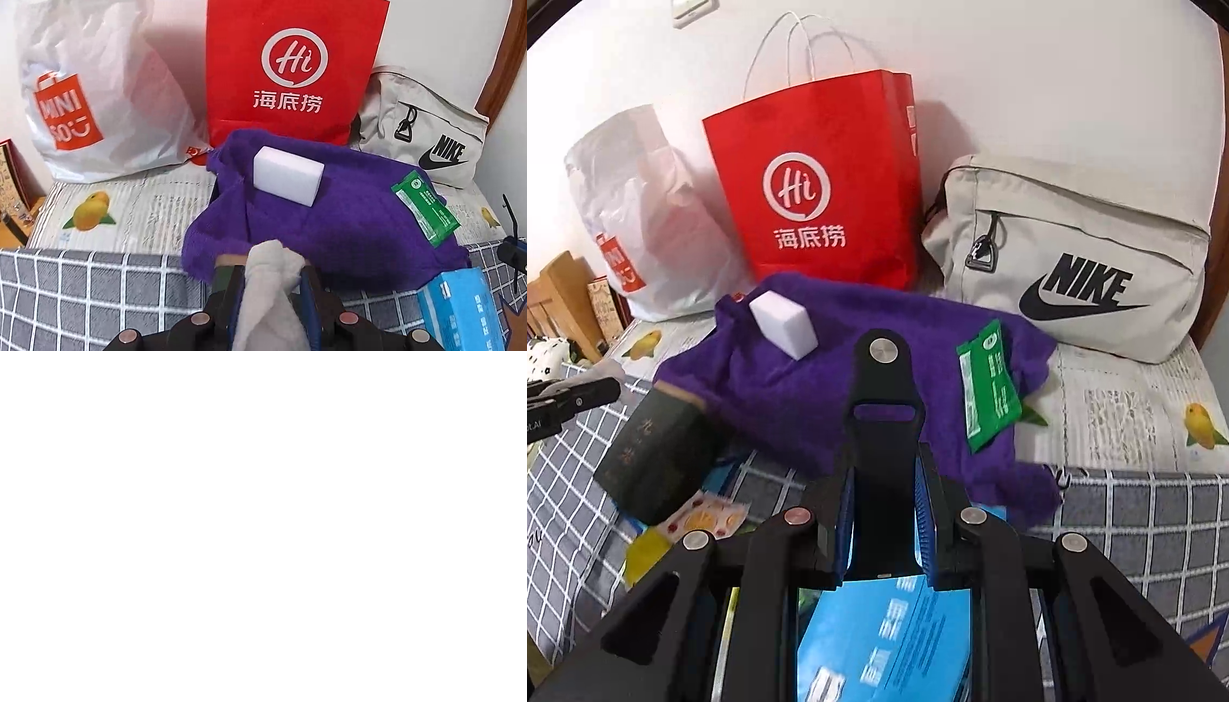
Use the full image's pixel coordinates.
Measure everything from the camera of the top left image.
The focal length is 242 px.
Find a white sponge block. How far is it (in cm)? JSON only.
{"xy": [288, 175], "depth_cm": 28.1}
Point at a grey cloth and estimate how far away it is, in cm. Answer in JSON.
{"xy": [273, 335], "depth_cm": 7.6}
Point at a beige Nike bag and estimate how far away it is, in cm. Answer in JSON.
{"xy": [426, 131], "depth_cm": 33.8}
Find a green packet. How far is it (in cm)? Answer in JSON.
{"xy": [424, 206], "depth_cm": 32.0}
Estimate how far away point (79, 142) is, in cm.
20.6
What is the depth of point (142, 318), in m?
0.187
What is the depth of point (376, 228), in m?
0.303
